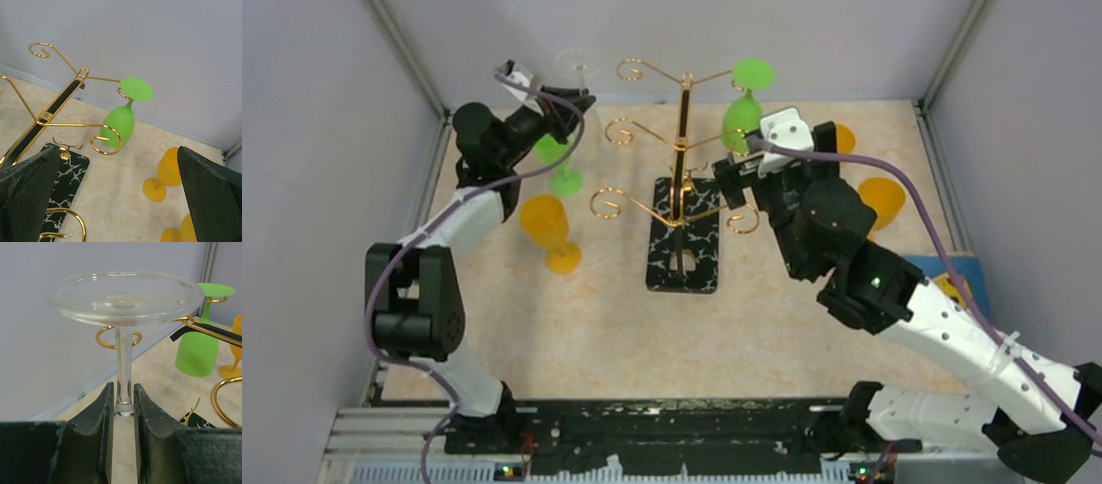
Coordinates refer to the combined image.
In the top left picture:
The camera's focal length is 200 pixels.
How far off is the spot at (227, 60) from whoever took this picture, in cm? In this image, the depth of the spot at (227, 60) is roughly 57.5 cm.
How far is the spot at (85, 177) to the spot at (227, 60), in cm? From the spot at (85, 177) to the spot at (227, 60) it is 53.5 cm.
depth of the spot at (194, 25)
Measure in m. The range from the camera to the spot at (194, 25) is 0.532 m.
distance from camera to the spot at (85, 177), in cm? The depth of the spot at (85, 177) is 55.7 cm.
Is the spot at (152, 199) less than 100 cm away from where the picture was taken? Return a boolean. True
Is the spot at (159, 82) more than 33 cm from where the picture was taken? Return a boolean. True
